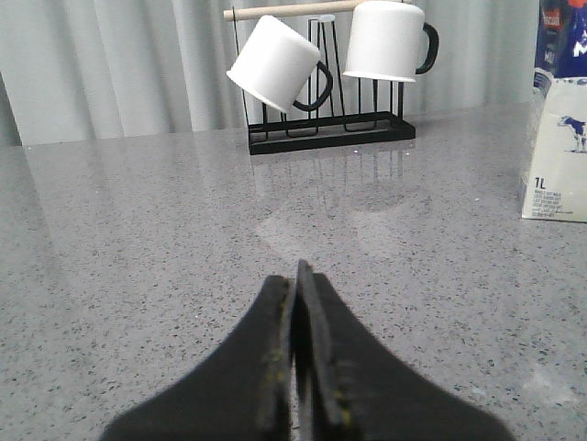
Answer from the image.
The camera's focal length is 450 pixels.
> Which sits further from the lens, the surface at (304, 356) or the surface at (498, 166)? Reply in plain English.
The more distant is the surface at (498, 166).
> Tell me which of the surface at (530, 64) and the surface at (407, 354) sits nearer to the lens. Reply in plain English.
The surface at (407, 354) is nearer.
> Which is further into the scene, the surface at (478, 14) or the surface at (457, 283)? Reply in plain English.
Farther: the surface at (478, 14)
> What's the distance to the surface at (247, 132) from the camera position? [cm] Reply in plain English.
Depth: 72.8cm.
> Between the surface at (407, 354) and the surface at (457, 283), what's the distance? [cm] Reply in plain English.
Close to 7.7cm.
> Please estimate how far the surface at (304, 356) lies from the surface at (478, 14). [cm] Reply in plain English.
Roughly 76.6cm.
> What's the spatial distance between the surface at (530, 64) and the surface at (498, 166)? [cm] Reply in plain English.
Around 37.6cm.
